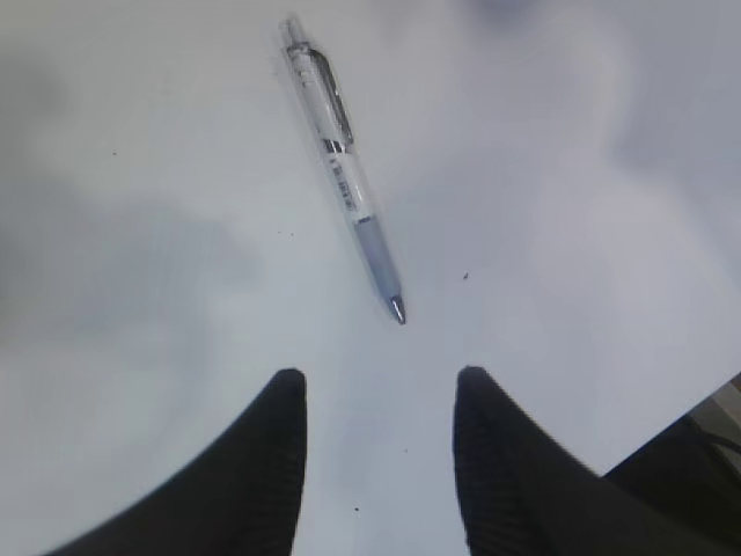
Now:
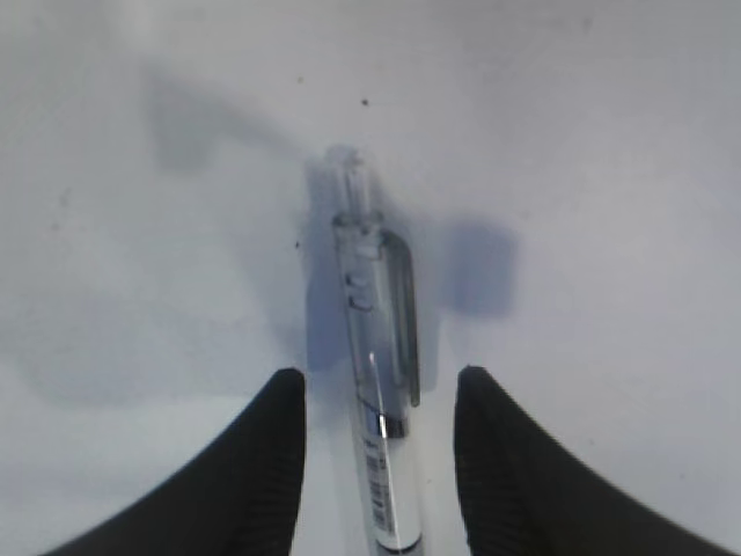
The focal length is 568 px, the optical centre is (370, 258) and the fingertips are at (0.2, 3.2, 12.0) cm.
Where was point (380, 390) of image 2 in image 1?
[327, 128]
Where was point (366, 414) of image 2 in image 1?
[326, 145]
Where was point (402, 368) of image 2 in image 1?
[338, 120]
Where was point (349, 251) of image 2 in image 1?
[297, 60]
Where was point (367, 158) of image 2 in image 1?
[296, 19]
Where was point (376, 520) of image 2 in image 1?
[348, 206]
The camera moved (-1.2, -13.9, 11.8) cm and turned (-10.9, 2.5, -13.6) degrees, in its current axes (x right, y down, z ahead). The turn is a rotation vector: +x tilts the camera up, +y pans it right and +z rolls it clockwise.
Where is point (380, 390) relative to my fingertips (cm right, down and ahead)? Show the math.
Same point in image 1: (327, 128)
Lens distortion: small
With the camera's turn undone = (327, 128) rotated by (10.9, -2.5, 13.6) degrees = (346, -2)
Disparity in y = -2 − 390 = -392 px
Pixels from centre = -2 − 258 = -260 px
Depth = (focal length × move down − pixels from centre × move ahead) / disparity = (568 × (-13.9) − (-260) × 11.8) / (-392) = (-7895.2 − (-3068)) / (-392) = -4827.2 / (-392) = 12.3 cm
Right of the camera = (x − centre x) × depth / focal length = (380 − 370) × 12.3 / 568 = 0.2 cm
Down from the camera = (y − centre y) × depth / focal length = (390 − 258) × 12.3 / 568 = 2.9 cm
From the fingertips = (right, down, depth) − fingertips = (0.2, 2.9, 12.3) − (0.2, 3.2, 12.0) = (0.0, -0.3, 0.3) cm
Between the fingers? yes
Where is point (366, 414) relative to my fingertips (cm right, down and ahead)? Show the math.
Same point in image 1: (326, 145)
Lens distortion: small
With the camera's turn undone = (326, 145) rotated by (10.9, -2.5, 13.6) degrees = (341, 16)
Disparity in y = 16 − 414 = -398 px
Pixels from centre = 16 − 258 = -242 px
Depth = (focal length × move down − pixels from centre × move ahead) / disparity = (568 × (-13.9) − (-242) × 11.8) / (-398) = (-7895.2 − (-2855.6)) / (-398) = -5039.6 / (-398) = 12.7 cm
Right of the camera = (x − centre x) × depth / focal length = (366 − 370) × 12.7 / 568 = -0.1 cm
Down from the camera = (y − centre y) × depth / focal length = (414 − 258) × 12.7 / 568 = 3.5 cm
From the fingertips = (right, down, depth) − fingertips = (-0.1, 3.5, 12.7) − (0.2, 3.2, 12.0) = (-0.3, 0.3, 0.7) cm
Between the fingers? yes
